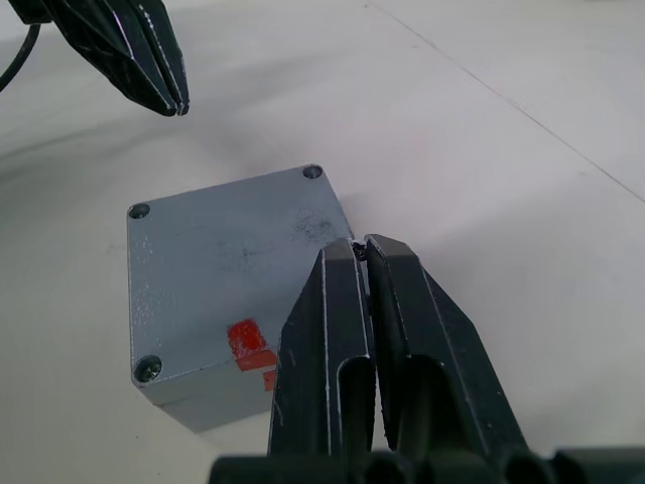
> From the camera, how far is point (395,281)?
Its depth is about 72 mm.
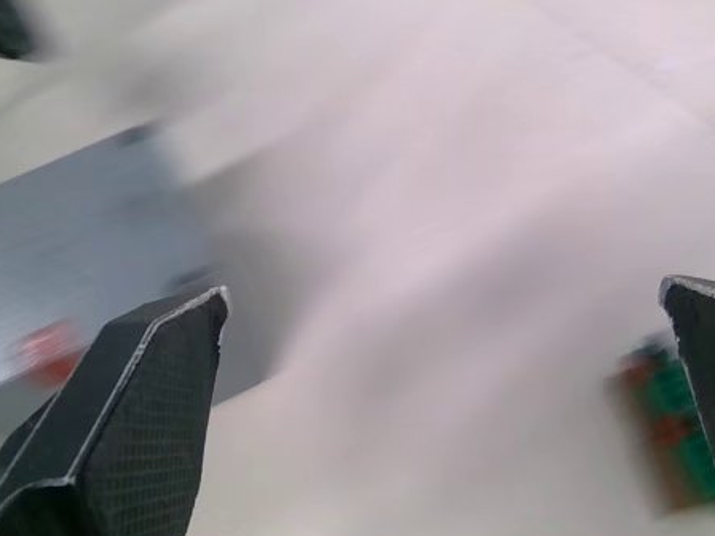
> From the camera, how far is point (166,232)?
Its depth is about 170 mm.
